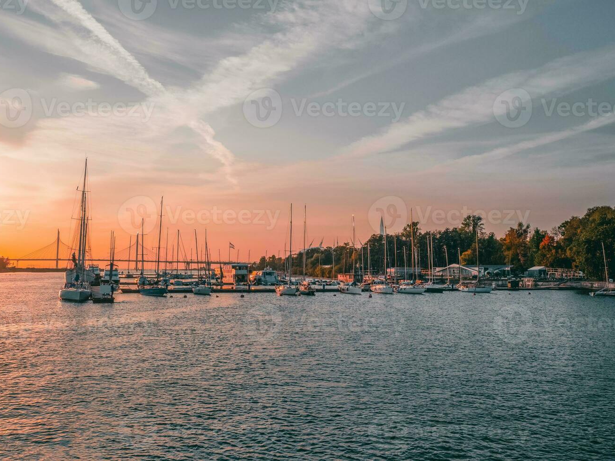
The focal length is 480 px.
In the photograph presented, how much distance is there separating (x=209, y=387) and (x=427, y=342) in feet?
94.8

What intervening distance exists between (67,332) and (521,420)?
5104 cm

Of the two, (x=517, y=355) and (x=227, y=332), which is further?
(x=227, y=332)

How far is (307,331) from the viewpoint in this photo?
200 ft

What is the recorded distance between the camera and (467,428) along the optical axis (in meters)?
26.3

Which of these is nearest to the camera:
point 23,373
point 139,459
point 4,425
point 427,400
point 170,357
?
point 139,459

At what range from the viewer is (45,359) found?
4239 cm

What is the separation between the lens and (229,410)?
28.6 m

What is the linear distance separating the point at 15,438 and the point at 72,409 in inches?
177

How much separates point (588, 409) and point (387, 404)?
12.2 meters

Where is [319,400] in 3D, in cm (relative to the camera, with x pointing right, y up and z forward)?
(74, -1092, 3080)

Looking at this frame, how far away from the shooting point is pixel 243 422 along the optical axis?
26.8 m

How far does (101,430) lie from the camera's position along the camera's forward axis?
25150 mm

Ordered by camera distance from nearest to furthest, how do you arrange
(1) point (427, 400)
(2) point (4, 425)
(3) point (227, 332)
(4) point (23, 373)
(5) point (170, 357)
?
(2) point (4, 425)
(1) point (427, 400)
(4) point (23, 373)
(5) point (170, 357)
(3) point (227, 332)

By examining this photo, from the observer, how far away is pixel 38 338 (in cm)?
5337

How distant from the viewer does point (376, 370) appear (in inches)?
1535

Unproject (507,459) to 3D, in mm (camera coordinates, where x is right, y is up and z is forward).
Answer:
(9285, -10635, 22526)

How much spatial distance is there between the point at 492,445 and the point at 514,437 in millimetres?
1878

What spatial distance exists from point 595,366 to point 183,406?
116ft

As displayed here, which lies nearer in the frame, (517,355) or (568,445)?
(568,445)

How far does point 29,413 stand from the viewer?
27.5m

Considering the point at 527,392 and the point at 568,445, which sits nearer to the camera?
the point at 568,445

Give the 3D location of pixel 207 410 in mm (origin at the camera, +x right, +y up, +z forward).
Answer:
(-5979, -10769, 28453)
